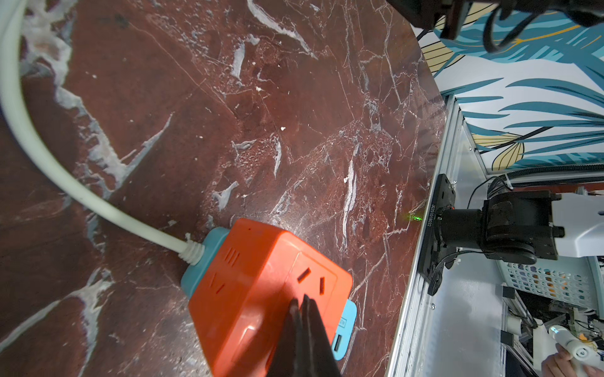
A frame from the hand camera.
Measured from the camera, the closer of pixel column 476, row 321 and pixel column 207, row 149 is pixel column 207, row 149.
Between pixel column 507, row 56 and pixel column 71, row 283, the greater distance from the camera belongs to pixel column 507, row 56.
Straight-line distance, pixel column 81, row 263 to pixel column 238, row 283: 10.1 centimeters.
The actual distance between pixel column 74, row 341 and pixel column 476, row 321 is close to 68.3 centimeters.
